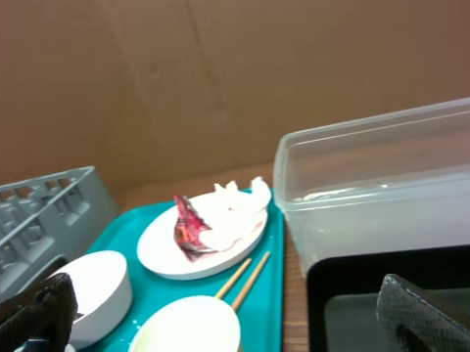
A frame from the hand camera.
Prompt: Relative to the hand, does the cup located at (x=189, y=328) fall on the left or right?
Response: left

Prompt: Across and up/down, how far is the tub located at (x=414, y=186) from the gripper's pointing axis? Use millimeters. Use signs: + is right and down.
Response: (151, 43)

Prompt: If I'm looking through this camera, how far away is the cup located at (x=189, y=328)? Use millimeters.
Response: 230

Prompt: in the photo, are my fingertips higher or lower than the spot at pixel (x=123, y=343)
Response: higher

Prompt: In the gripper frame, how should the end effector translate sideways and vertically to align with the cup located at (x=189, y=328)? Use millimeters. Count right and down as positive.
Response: (-27, 126)

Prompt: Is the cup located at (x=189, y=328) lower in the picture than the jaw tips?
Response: yes

